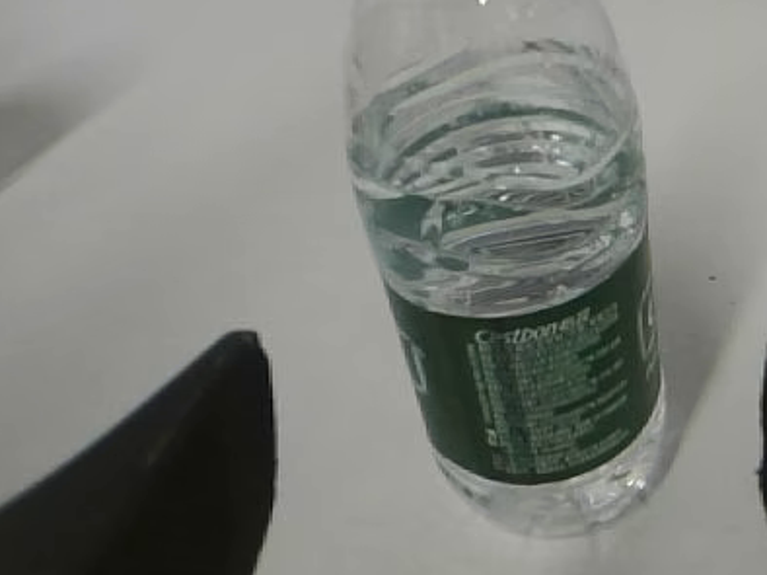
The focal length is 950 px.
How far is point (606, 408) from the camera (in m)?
0.210
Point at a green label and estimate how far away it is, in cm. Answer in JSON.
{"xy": [532, 398], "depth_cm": 20.1}
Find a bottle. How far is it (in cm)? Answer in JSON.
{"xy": [493, 112], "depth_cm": 18.1}
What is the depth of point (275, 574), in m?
0.238
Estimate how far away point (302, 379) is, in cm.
28.9
